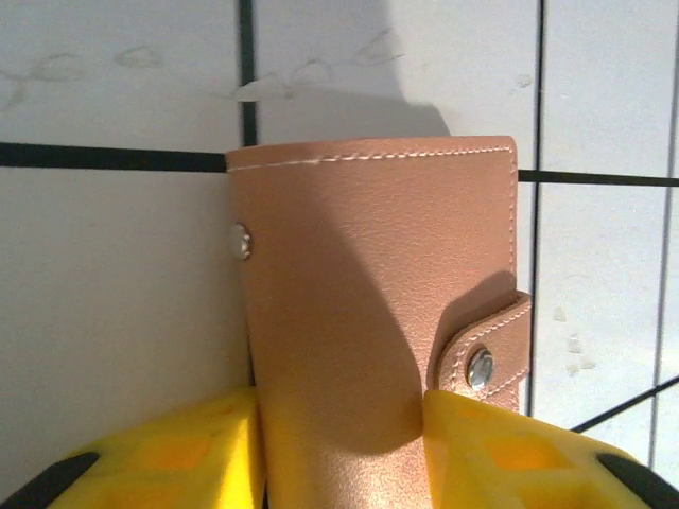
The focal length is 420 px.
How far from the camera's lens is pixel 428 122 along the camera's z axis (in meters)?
0.11

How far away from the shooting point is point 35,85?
6.9 cm

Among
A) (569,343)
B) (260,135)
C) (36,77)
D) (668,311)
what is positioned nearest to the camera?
(36,77)

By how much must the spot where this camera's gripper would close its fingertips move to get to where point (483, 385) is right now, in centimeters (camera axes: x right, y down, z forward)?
(3.4, -0.3, 0.7)

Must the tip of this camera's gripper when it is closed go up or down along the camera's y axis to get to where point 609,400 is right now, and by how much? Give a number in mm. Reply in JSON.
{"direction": "down", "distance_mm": 27}

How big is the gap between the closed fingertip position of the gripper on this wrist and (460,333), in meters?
0.03

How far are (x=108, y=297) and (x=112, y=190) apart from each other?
0.78 inches

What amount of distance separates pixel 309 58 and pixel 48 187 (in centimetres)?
5.9

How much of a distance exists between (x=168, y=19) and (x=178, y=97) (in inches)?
0.56

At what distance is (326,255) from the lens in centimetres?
7.6

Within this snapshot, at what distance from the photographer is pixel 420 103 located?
112 mm

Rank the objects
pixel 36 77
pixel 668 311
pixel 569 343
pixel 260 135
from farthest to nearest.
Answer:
pixel 668 311
pixel 569 343
pixel 260 135
pixel 36 77

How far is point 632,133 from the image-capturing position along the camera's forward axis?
17.0cm

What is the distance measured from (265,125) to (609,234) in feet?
0.49

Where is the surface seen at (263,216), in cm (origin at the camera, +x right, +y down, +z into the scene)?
(-1.3, -0.7, 7.4)

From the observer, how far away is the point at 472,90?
121mm

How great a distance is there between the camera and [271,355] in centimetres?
8.0

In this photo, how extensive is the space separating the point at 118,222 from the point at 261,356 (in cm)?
3.7

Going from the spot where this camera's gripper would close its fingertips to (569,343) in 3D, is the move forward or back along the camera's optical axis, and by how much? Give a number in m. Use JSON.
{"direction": "forward", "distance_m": 0.065}

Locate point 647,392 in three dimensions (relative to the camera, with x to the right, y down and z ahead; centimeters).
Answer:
(14.7, 6.5, 19.7)

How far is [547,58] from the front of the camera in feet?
0.45

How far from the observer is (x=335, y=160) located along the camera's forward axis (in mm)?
74

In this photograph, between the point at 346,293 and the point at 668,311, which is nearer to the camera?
the point at 346,293

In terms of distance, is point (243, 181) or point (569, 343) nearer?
point (243, 181)

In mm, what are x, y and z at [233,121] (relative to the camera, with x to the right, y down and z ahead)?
(-21, -28, 87)

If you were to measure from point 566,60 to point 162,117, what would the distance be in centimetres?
13.5
